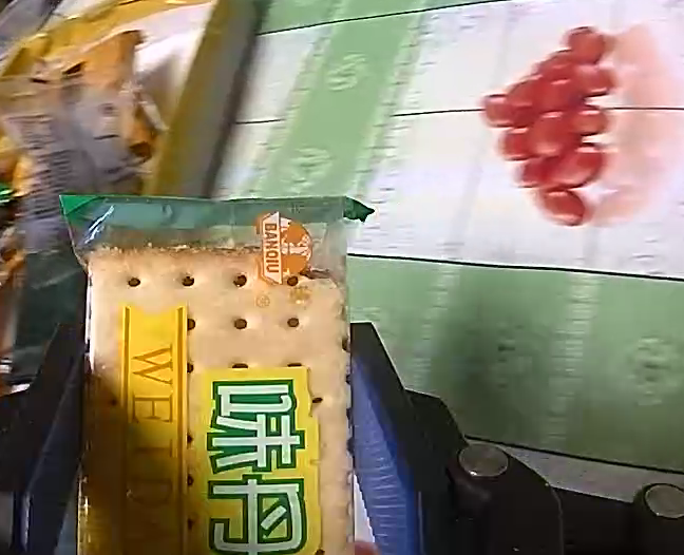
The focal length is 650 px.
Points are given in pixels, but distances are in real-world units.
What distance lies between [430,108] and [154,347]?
0.622 ft

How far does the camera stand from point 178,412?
10.4 cm

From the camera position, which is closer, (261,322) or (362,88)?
(261,322)

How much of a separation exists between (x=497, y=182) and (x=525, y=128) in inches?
1.00

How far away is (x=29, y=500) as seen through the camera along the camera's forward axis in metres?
0.072

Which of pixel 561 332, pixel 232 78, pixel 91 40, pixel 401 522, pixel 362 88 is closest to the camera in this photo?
pixel 401 522

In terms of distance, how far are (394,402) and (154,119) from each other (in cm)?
25.6

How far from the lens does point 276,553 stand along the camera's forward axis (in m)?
0.098

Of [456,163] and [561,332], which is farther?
[456,163]

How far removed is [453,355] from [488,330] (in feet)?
0.044

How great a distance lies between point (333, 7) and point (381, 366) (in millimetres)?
274

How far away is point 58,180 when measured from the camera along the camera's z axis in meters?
0.253

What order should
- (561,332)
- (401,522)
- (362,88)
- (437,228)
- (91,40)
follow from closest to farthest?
(401,522) < (561,332) < (437,228) < (362,88) < (91,40)

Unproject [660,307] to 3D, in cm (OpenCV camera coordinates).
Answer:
(9.8, 1.2, 18.3)

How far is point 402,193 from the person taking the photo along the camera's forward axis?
9.81 inches

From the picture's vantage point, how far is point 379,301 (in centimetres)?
23.0

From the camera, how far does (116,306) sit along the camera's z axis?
0.109m

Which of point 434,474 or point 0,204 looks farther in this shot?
point 0,204

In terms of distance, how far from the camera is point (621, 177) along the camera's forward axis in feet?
0.683

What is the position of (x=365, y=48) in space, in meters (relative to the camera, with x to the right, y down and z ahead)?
(0.014, -0.110, 0.301)

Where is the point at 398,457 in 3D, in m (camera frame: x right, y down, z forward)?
(0.008, 0.025, 0.088)

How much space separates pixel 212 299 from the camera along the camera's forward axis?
111 millimetres

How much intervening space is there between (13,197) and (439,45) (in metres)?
0.229
